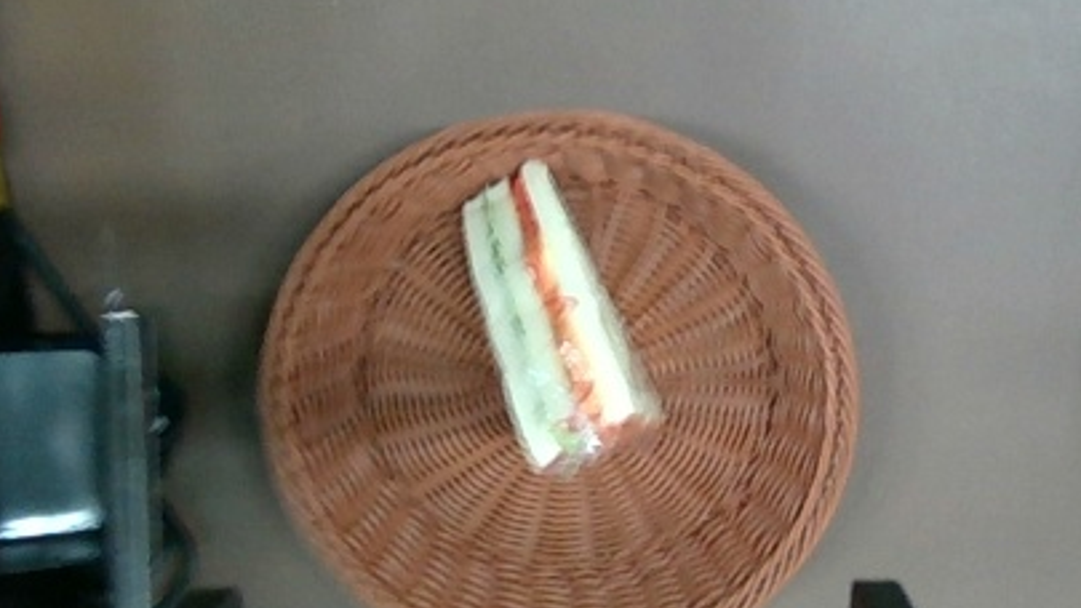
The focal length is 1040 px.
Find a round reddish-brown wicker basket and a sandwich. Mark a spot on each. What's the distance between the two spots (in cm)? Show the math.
Round reddish-brown wicker basket: pixel (356, 510), depth ≈ 54.1 cm
Sandwich: pixel (543, 329), depth ≈ 45.5 cm
Offset in the image plane ≈ 14.9 cm
Depth offset = 54.1 - 45.5 = 8.6 cm
Straight-line distance = √(offset in the image plane² + depth offset²) = √(14.9² + 8.6²) = 17.2 cm
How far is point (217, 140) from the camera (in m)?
0.53
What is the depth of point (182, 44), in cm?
52.4
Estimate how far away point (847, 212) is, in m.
0.55
